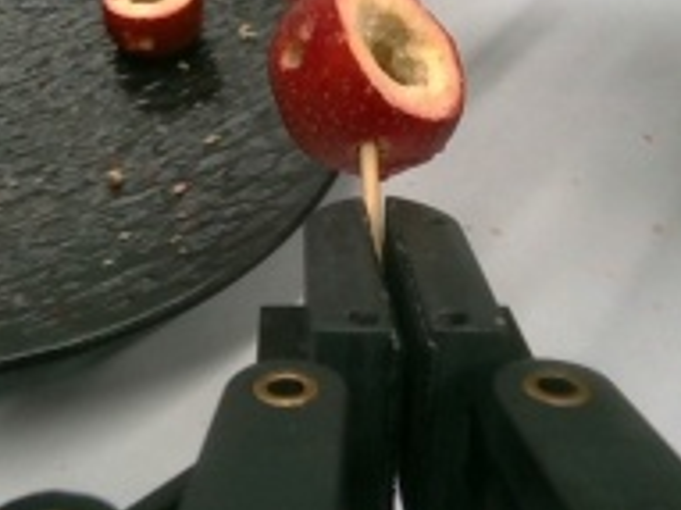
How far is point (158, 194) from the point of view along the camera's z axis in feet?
0.624

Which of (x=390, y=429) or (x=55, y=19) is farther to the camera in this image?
(x=55, y=19)

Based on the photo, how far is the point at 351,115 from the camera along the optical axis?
97mm

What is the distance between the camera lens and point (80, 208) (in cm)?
18.5

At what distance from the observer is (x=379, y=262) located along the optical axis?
9.6 cm

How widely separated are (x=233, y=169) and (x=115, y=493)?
8.2 centimetres

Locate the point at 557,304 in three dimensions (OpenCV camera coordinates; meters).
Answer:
(0.055, 0.012, 0.201)

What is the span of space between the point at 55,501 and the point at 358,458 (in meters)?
0.031

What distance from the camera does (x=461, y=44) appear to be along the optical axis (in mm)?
270

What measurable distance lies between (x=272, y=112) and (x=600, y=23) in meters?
0.146

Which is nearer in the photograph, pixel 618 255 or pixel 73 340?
pixel 73 340

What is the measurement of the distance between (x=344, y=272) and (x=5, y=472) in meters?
0.103

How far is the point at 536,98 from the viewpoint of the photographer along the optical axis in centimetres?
25.5

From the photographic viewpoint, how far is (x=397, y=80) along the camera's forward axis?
101 mm

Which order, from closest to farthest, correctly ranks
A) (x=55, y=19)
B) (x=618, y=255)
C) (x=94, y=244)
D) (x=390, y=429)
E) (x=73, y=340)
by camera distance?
(x=390, y=429)
(x=73, y=340)
(x=94, y=244)
(x=618, y=255)
(x=55, y=19)

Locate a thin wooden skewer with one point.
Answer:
(369,176)

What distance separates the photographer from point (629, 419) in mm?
68

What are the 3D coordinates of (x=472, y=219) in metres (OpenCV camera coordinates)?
(0.036, -0.010, 0.216)
